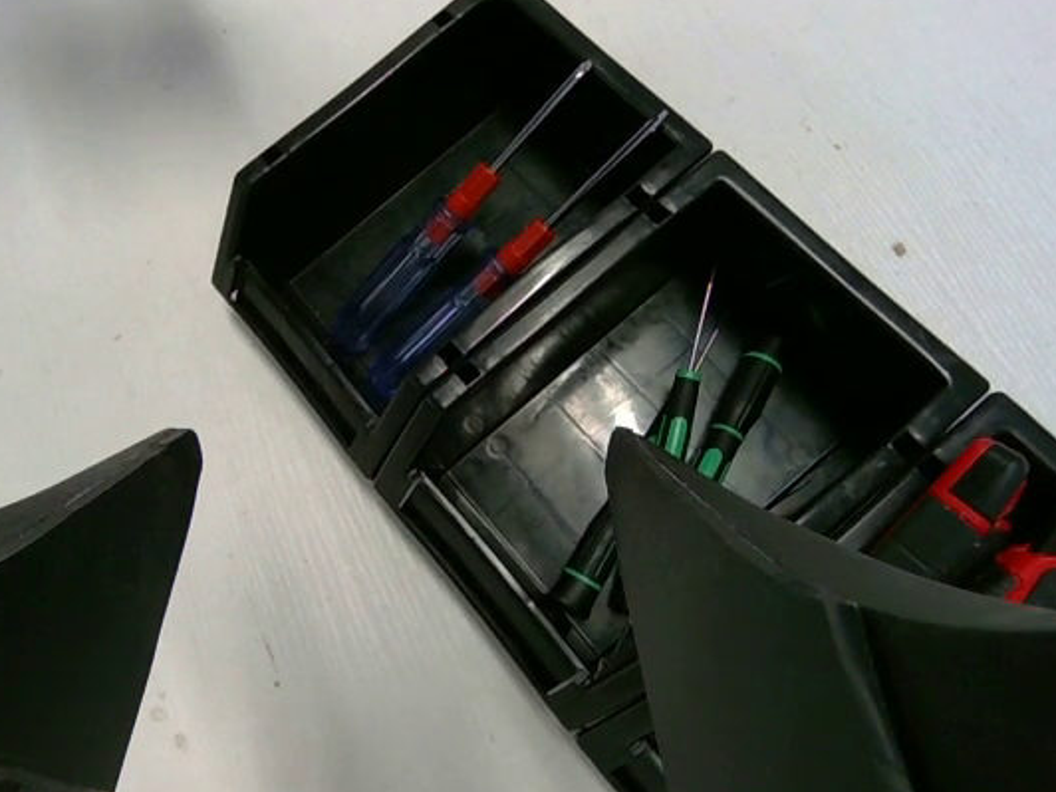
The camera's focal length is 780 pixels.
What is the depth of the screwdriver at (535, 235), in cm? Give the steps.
Actual size ≈ 16.1 cm
Edge pixels: (373, 386), (667, 114)
Apparent size = √((667 - 373)² + (386 - 114)²) = 401 px
Depth = focal length × actual size / apparent size = 780 × 16.1 / 401 = 31.3 cm
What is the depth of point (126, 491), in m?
0.117
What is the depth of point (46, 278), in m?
0.405
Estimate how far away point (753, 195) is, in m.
0.273
